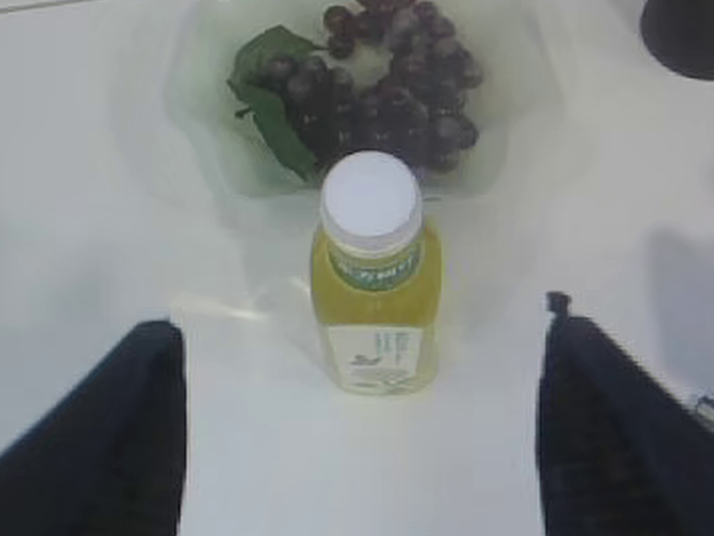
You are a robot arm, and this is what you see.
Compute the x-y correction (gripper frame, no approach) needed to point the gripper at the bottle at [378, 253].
Right 9 mm / down 116 mm.
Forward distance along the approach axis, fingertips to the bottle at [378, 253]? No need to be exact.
250 mm.
